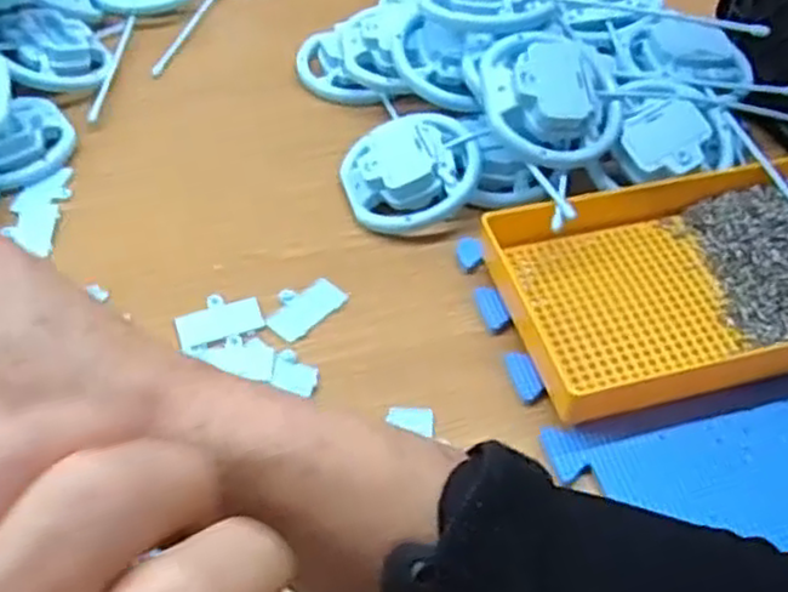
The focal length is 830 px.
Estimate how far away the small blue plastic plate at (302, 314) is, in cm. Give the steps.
Opposite edges: (272, 331), (333, 283)
Actual size ≈ 5.0 cm
Size in the image = sqrt((333 - 272)^2 + (331 - 283)^2) = 78 px
Depth = focal length * actual size / size in the image = 830 * 5.0 / 78 = 53.2 cm
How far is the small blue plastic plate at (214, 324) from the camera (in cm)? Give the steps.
Opposite edges: (176, 334), (260, 309)
Actual size ≈ 5.6 cm
Size in the image = sqrt((260 - 176)^2 + (334 - 309)^2) = 88 px
Depth = focal length * actual size / size in the image = 830 * 5.6 / 88 = 52.8 cm
